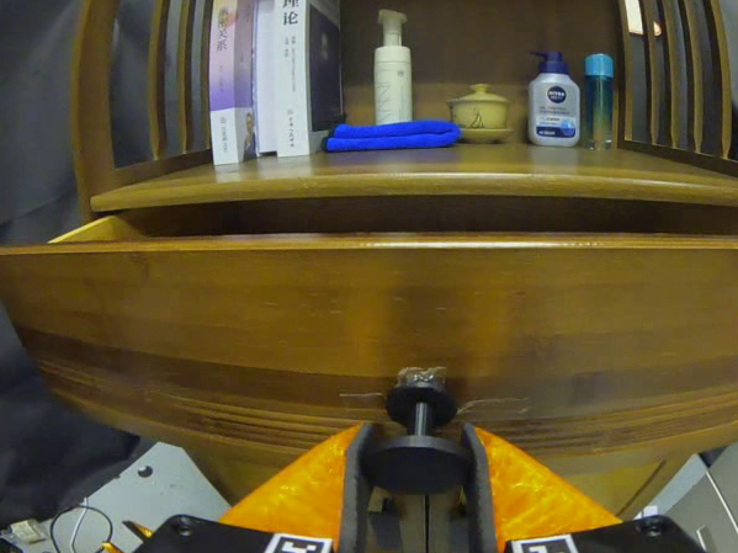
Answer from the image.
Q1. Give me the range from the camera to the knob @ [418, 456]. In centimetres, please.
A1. Approx. 11.3 centimetres.

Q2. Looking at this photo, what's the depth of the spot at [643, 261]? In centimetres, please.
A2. Approx. 11.4 centimetres.

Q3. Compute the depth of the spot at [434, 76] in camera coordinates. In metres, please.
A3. Approx. 0.487 metres.

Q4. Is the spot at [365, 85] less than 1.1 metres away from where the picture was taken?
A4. Yes.

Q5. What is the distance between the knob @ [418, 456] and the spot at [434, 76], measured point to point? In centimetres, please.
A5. Approx. 53.7 centimetres.

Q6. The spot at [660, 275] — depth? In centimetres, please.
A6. Approx. 11.4 centimetres.

